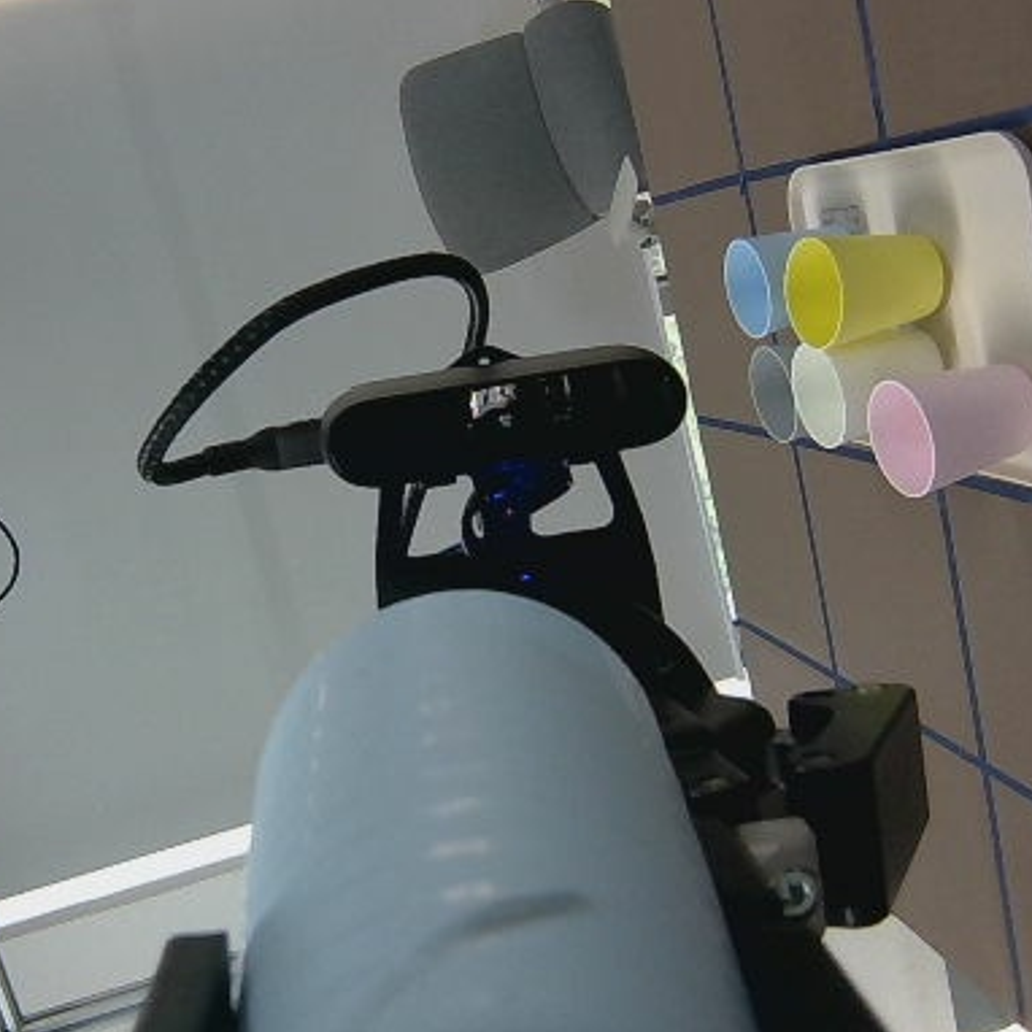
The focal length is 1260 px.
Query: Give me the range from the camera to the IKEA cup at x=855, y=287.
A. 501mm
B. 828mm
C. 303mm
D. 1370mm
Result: B.
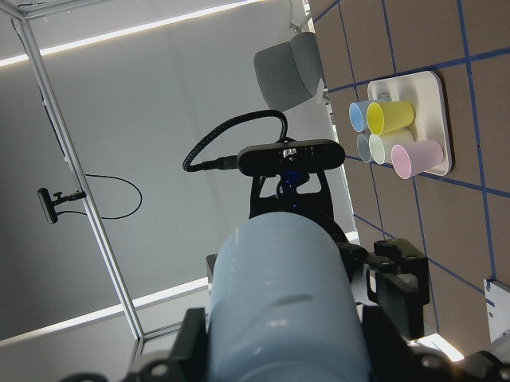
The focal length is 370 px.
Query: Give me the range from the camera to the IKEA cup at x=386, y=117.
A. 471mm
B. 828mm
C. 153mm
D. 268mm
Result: B.
